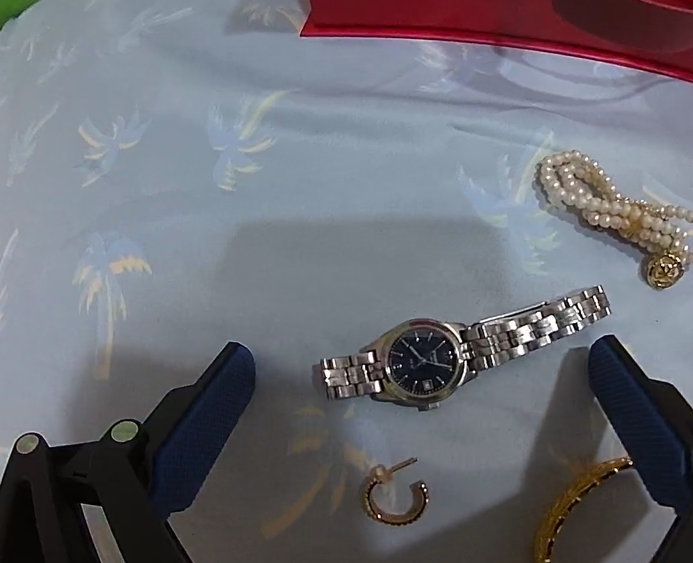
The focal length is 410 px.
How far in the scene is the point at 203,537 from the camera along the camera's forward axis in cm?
11.4

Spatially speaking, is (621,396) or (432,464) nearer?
(621,396)

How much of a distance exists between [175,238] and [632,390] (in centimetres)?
15.8

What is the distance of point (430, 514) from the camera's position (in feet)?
0.35

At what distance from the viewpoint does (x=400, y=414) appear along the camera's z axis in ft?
0.39

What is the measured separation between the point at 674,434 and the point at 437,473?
69 millimetres

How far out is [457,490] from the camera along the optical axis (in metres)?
0.11

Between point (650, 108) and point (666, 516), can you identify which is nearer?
point (666, 516)

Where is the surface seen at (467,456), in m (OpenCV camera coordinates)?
(0.034, 0.053, 0.111)

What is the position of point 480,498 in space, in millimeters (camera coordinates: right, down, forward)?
(36, 66, 106)

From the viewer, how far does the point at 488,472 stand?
108 millimetres

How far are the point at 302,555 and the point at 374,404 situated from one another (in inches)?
2.22

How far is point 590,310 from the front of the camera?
11.0 centimetres

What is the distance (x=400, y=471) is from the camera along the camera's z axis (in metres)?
0.11

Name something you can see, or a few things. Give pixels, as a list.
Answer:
- pearl bracelet [626, 208]
- gold hoop earring [394, 496]
- silver watch [458, 356]
- gold bangle [572, 522]

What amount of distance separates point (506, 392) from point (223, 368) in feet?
0.27

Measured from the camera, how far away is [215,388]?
9.8cm
